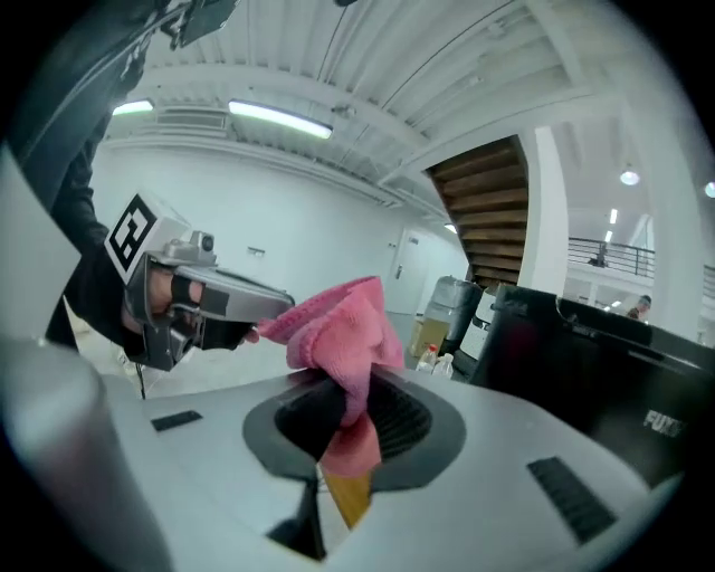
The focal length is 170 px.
What's the depth to the spot at (434, 229)?
a. 3.92 metres
b. 8.24 metres
c. 1.87 metres
a
Find the distance between the cloth at (336, 331) and the camera.
a. 0.06 metres
b. 0.15 metres
c. 0.09 metres
c
Need to know how much deeper the spot at (312, 287) is than the spot at (469, 287).
a. 0.98 metres
b. 0.59 metres
c. 1.64 metres
d. 2.76 metres
a
ok so the spot at (440, 153) and the spot at (221, 241), which one is further away from the camera in this shot
a. the spot at (440, 153)
b. the spot at (221, 241)
b
Of the spot at (223, 384) and the spot at (381, 241), is the latter farther from the camera?
a. Yes
b. No
a
How far is the cloth at (336, 331) to the spot at (434, 229)?
a. 4.51 metres
b. 2.20 metres
c. 6.47 metres
d. 3.15 metres
a
